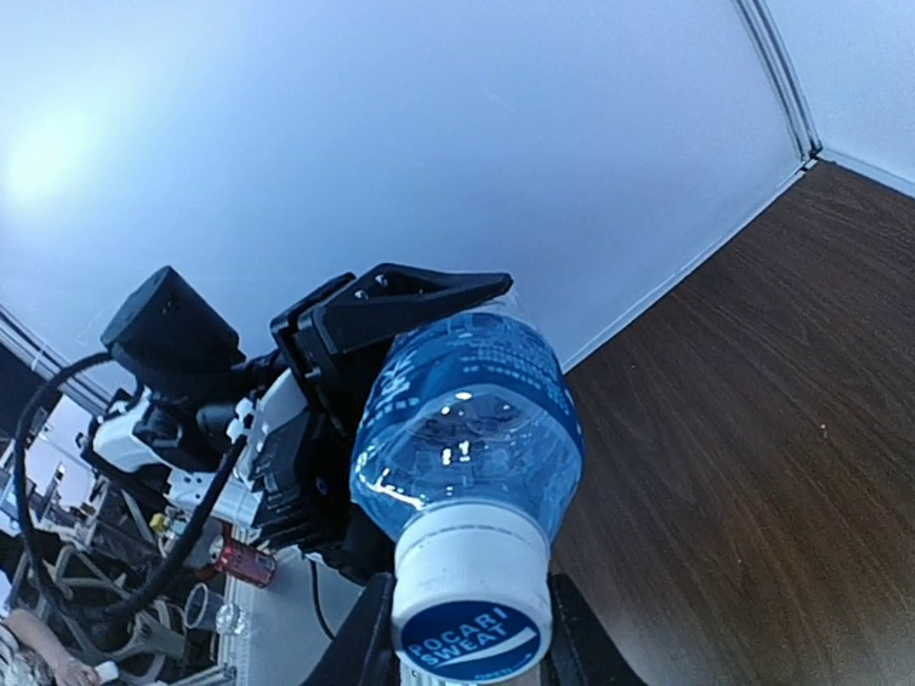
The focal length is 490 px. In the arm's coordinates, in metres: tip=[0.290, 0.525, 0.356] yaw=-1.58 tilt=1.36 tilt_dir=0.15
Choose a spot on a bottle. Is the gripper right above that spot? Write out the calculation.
Bottle: pixel (468, 456)
Spot straight below the gripper: (472, 599)
Gap right in the image ≈ 0.007 m
Gap up in the image ≈ 0.030 m
Image right, in the arm's axes = (cos(yaw), sin(yaw)) = (cos(-1.58), sin(-1.58)) = (-0.009, -1.000)
Image up, in the arm's axes = (-sin(yaw), cos(yaw)) = (1.000, -0.009)
Move = gap right × image right + gap up × image up = 0.007 × (-0.009, -1.000) + 0.030 × (1.000, -0.009) = (0.030, -0.007) m
New position = tip + move = (0.290, 0.525) + (0.030, -0.007) = (0.320, 0.518) m
Distance to move = √(0.030² + (-0.007)²) = 0.031 m
Lined up (within 0.02 m)? 0.031 ≥ 0.02, so no
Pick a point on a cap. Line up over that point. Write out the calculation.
Cap: pixel (472, 618)
Spot straight below the gripper: (472, 599)
Gap right in the image ≈ 0.010 m
Gap up in the image ≈ -0.009 m
Image right, in the arm's axes = (cos(yaw), sin(yaw)) = (cos(-1.58), sin(-1.58)) = (-0.009, -1.000)
Image up, in the arm's axes = (-sin(yaw), cos(yaw)) = (1.000, -0.009)
Move = gap right × image right + gap up × image up = 0.010 × (-0.009, -1.000) + (-0.009) × (1.000, -0.009) = (-0.009, -0.010) m
New position = tip + move = (0.290, 0.525) + (-0.009, -0.010) = (0.281, 0.515) m
Distance to move = √((-0.009)² + (-0.010)²) = 0.013 m
Lined up already (within 0.02 m)? 0.013 < 0.02, so yes
